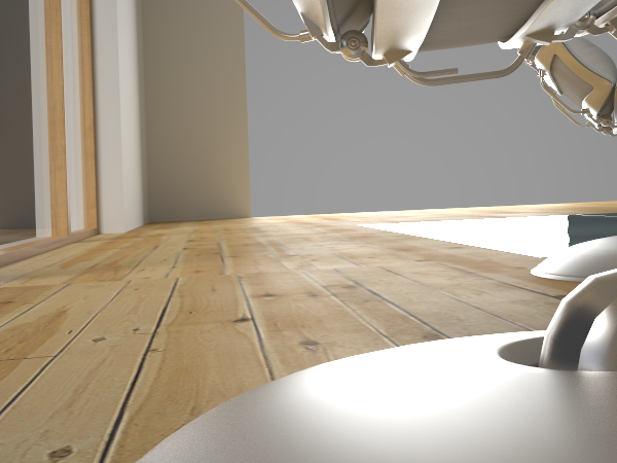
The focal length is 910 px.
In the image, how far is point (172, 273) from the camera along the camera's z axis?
200cm

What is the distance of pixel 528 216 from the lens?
4.52m

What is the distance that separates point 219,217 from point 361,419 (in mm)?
6499

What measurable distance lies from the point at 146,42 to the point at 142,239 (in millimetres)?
3295

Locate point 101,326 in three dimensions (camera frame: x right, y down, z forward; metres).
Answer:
(-0.26, 0.12, 1.20)

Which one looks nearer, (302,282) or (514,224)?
(302,282)

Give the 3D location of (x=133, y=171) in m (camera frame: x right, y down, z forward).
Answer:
(-1.02, -0.36, 5.42)

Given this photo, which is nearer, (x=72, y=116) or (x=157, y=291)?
(x=157, y=291)

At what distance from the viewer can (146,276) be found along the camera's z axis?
1.96m

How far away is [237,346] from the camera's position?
0.99m

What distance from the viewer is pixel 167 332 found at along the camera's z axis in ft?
3.65

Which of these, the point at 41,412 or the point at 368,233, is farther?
the point at 368,233

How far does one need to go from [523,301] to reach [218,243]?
81.9 inches

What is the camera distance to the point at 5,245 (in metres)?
2.67

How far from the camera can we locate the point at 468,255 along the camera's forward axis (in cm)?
210

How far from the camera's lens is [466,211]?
6.02m

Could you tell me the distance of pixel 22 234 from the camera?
2.90 meters

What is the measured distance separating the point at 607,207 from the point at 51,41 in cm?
351

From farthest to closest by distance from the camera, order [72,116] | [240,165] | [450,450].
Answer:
[240,165]
[72,116]
[450,450]

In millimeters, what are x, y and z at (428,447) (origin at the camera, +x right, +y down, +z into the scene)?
(49, 88, 376)

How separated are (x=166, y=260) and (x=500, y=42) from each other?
180 cm

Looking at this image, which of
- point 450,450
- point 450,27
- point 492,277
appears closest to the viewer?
point 450,450

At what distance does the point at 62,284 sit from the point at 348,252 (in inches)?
31.8
